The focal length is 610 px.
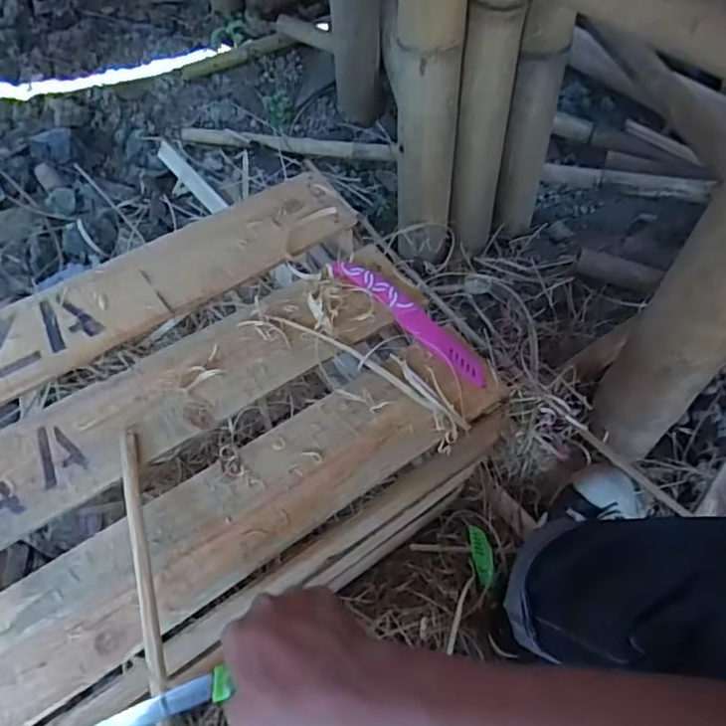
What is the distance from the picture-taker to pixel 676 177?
1.038 m

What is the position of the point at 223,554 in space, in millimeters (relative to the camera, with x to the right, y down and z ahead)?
(-108, 148, 472)

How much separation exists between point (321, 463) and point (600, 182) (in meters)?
0.830

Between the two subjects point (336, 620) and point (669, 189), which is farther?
point (669, 189)

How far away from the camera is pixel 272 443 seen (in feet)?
1.698

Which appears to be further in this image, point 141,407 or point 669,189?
point 669,189

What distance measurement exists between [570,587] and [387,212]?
0.781 meters

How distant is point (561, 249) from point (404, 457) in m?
0.731

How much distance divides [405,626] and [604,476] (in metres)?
0.304

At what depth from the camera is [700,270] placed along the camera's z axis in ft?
1.864

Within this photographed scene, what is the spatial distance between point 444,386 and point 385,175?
2.599 feet

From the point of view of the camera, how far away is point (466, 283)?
989mm

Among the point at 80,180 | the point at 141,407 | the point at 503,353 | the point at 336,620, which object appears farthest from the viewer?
the point at 80,180

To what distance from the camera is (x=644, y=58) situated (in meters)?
0.769

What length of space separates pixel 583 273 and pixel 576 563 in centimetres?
59.0

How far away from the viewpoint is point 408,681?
0.351m

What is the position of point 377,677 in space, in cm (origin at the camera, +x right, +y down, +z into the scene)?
(0.8, 18.2, 35.5)

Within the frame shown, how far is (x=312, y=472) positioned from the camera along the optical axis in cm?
51.0

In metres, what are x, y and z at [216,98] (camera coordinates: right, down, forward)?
(-0.328, -0.590, 1.369)

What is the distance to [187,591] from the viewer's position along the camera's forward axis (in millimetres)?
458

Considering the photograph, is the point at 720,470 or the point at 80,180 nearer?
the point at 720,470

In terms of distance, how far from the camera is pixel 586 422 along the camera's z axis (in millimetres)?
830

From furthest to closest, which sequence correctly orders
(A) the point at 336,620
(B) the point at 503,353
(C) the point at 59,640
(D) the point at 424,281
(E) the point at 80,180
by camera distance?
(E) the point at 80,180, (D) the point at 424,281, (B) the point at 503,353, (C) the point at 59,640, (A) the point at 336,620
